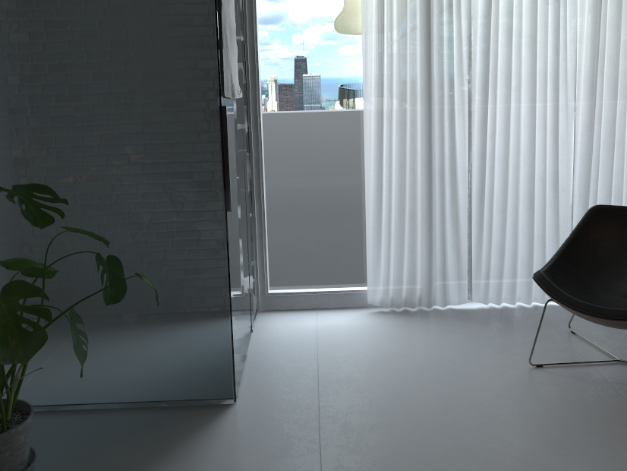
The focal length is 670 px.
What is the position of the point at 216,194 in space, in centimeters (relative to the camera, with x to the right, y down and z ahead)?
(-40, -17, 276)

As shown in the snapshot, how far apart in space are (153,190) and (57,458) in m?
1.07

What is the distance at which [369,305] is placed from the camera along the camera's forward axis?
4.13m

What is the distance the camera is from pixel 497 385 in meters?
3.02

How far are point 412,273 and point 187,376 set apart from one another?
1594mm

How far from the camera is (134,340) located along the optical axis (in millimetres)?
2890

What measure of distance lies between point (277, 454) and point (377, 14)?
7.83 ft

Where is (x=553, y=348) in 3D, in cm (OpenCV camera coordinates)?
(121, 57, 341)

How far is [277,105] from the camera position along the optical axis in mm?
3911

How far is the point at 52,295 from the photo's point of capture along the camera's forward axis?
2.84 metres

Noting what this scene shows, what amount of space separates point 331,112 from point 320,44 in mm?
396

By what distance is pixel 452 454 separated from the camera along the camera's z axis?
2492 mm

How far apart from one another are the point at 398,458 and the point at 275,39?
242 centimetres

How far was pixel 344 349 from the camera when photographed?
349 cm

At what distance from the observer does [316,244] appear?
4094 millimetres

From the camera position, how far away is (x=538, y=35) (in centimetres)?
375

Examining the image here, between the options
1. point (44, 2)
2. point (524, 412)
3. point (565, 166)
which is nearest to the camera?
point (44, 2)

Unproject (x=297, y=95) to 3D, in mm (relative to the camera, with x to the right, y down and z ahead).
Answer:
(-96, -823, 3897)

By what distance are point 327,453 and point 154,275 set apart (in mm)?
1000

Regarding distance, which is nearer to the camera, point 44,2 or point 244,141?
point 44,2

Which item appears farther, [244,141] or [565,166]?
[565,166]

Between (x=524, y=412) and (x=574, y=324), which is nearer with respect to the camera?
(x=524, y=412)

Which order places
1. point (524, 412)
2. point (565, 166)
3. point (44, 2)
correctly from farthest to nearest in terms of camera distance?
point (565, 166), point (524, 412), point (44, 2)
